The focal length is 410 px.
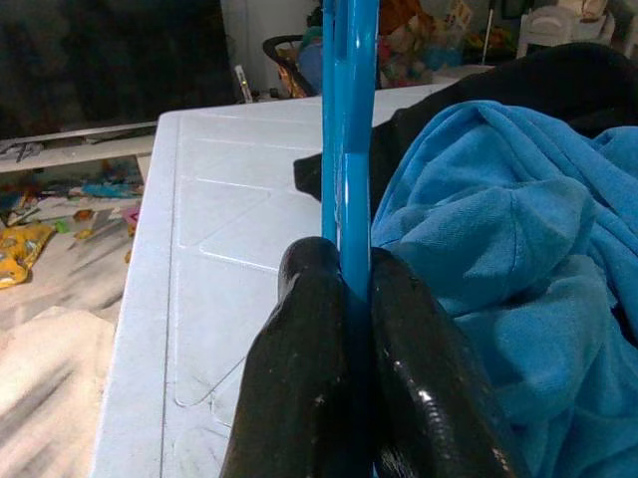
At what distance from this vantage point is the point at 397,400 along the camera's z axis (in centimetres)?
6.1

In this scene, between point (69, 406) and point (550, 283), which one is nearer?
point (550, 283)

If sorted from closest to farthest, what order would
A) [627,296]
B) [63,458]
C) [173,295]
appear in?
[627,296]
[173,295]
[63,458]

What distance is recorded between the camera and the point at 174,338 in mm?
228

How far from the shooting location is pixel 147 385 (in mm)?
201

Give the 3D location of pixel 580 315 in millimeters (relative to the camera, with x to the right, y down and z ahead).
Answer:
(67, 20, 103)

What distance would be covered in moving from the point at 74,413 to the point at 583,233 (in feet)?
4.103

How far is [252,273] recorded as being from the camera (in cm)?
27.7

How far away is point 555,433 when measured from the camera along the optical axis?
0.099 m

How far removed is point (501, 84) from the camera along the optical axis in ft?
0.891

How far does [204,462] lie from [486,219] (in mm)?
147

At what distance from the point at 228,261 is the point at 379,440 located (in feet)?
0.769

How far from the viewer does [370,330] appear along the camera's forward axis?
0.254 ft

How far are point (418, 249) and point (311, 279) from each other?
4.8 centimetres

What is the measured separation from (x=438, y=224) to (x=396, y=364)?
0.062 m

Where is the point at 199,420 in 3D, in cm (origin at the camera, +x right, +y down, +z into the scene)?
(-5.5, 8.3, 18.3)

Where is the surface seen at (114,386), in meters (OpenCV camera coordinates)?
(-0.103, 0.074, 0.201)

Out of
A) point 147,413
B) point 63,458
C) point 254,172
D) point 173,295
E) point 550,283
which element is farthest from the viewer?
point 63,458

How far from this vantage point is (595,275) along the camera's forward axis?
125 millimetres

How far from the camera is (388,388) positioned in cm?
6.3

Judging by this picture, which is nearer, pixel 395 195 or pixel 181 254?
pixel 395 195

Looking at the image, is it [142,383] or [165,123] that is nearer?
[142,383]

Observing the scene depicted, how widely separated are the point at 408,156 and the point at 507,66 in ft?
0.411
